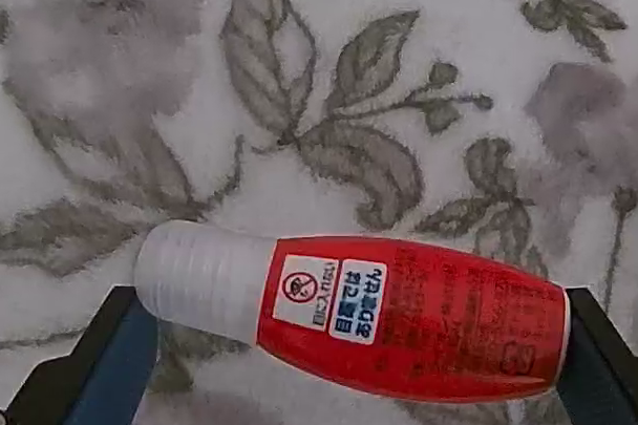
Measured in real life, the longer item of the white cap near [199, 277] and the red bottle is the red bottle.
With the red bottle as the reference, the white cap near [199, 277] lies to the left in the picture.
